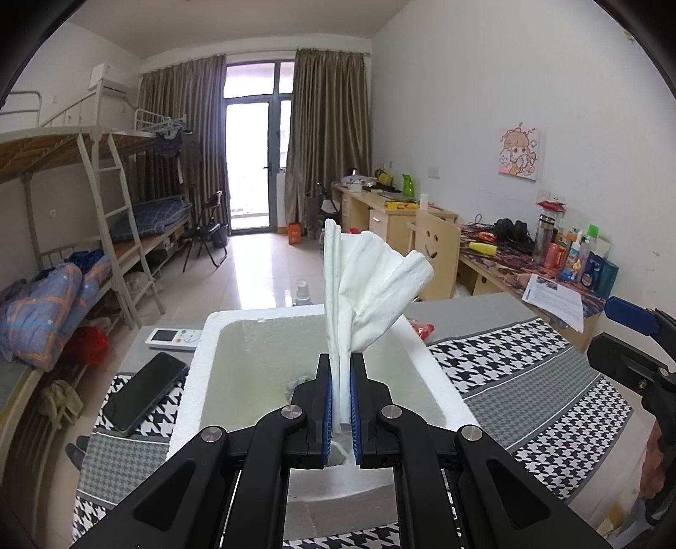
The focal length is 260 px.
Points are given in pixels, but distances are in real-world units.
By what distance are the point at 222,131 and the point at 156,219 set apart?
1472 millimetres

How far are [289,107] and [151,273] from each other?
9.021 feet

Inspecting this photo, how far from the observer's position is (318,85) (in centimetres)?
262.1

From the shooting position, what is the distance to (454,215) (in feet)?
5.580

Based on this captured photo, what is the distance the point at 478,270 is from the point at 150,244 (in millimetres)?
2538

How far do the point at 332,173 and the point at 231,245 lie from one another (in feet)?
5.421

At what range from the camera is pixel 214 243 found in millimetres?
2936

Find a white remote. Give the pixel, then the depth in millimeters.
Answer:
(173,338), 394 millimeters

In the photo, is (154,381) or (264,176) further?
(264,176)

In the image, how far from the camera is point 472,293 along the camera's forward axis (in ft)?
3.217

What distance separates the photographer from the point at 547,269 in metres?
0.834

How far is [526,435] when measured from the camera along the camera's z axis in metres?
0.256

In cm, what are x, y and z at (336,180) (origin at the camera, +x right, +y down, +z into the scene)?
(-4.8, -155.0, 332.2)

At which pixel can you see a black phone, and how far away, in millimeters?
(144, 393), 287 millimeters

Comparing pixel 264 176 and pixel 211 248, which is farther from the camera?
pixel 264 176

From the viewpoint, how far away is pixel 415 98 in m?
1.898

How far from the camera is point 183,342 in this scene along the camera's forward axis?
0.388 m

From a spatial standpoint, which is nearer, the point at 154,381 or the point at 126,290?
the point at 154,381

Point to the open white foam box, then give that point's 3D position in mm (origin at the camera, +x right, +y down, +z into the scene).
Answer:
(199, 368), at (-100, 52, 161)

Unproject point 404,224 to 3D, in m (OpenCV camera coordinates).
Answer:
(0.421, -0.463, 1.636)
